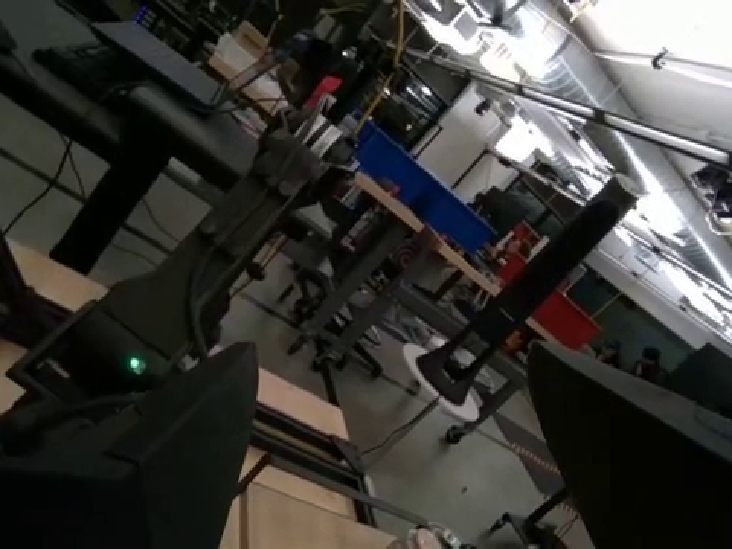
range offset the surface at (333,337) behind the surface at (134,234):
0.45 meters
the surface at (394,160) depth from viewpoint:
2.54 meters
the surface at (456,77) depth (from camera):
5.58 meters
